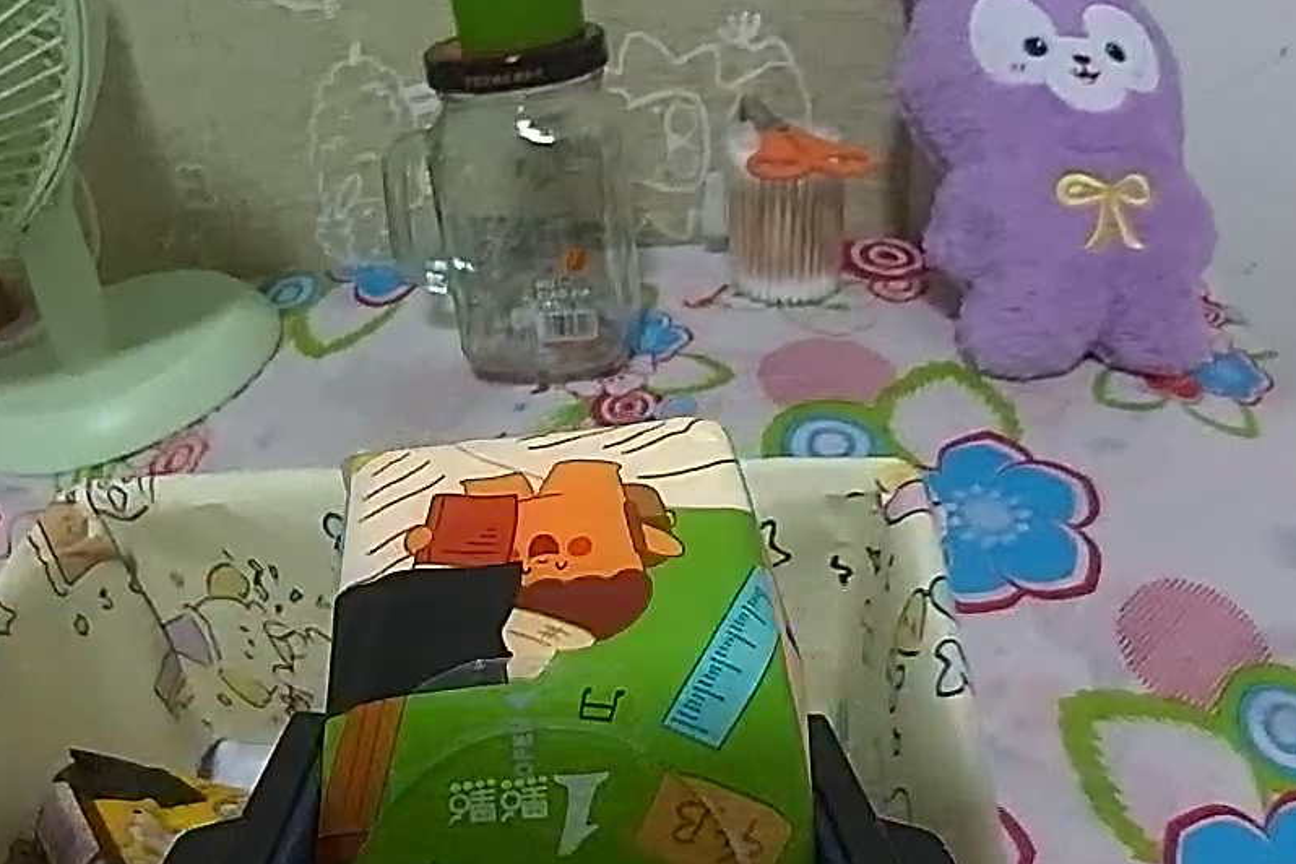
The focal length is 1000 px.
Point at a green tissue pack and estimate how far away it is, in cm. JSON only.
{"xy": [561, 739], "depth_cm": 9.9}
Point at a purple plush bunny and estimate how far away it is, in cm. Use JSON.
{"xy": [1074, 234], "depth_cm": 34.8}
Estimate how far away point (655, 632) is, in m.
0.108
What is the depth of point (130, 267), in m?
0.559
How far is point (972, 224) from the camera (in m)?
0.373
